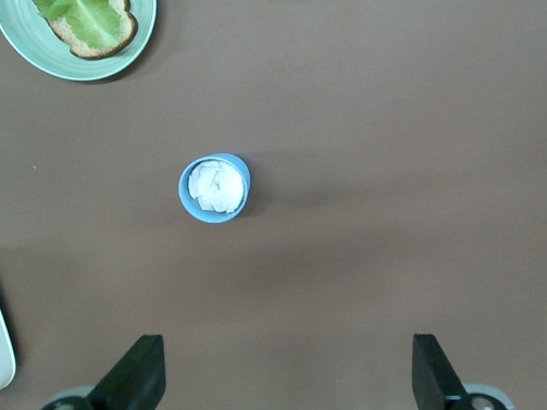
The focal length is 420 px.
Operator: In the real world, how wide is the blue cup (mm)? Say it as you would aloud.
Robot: eighty-three millimetres
